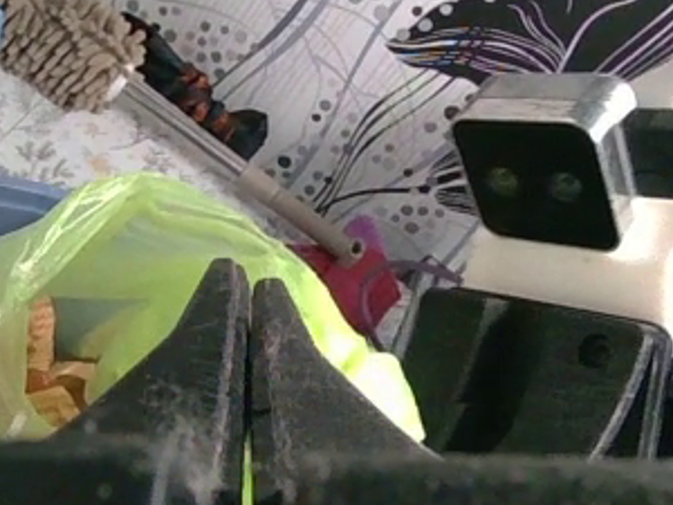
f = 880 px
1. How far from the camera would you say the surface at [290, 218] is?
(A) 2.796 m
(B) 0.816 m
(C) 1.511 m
(B) 0.816 m
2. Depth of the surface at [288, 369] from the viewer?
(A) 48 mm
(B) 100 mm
(B) 100 mm
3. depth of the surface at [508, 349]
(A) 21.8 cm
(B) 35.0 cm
(A) 21.8 cm
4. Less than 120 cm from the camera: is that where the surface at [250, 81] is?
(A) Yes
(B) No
(A) Yes
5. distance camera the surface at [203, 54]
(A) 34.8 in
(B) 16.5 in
(A) 34.8 in
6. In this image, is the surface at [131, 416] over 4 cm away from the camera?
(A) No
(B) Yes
(B) Yes
